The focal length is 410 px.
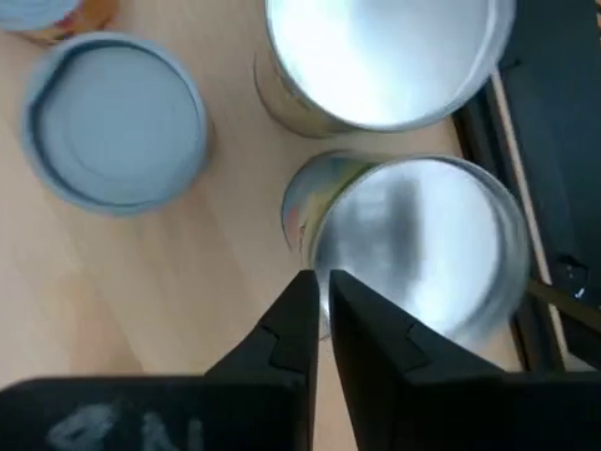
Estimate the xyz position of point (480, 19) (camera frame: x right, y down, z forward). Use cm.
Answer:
(4.8, -5.6, 11.0)

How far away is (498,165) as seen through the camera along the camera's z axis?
250 mm

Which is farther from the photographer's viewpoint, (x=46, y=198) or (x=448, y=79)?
(x=46, y=198)

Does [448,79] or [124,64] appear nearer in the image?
[448,79]

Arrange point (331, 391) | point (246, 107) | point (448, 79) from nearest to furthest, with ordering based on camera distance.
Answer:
point (448, 79) → point (246, 107) → point (331, 391)

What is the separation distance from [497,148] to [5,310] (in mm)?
318

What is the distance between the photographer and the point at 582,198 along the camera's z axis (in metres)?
1.039

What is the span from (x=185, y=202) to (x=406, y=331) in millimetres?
155

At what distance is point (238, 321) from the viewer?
217 mm

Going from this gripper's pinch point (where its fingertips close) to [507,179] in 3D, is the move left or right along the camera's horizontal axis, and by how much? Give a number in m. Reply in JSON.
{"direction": "right", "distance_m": 0.120}

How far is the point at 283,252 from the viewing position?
0.214 meters

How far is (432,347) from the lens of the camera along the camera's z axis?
0.215 ft

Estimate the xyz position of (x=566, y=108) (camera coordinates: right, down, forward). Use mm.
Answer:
(616, -271, 956)

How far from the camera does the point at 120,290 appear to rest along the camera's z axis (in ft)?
0.675

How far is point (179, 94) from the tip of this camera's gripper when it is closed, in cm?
8.8

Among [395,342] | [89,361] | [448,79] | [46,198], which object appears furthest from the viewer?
[89,361]

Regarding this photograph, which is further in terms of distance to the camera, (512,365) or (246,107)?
(512,365)

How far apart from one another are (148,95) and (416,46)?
92 mm

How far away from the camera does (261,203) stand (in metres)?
0.208

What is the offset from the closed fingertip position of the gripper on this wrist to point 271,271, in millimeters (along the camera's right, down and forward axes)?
(-22, 6, 105)

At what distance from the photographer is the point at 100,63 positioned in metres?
0.138

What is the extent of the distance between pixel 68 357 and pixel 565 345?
33.5 cm

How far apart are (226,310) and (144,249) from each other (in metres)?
0.053

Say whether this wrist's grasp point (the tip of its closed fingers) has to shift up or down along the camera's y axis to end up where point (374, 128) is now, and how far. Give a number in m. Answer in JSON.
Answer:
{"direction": "up", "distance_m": 0.045}

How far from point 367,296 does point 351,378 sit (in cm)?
1.8

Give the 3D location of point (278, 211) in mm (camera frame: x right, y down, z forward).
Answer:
(-12, -7, 210)

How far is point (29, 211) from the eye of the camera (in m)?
0.233
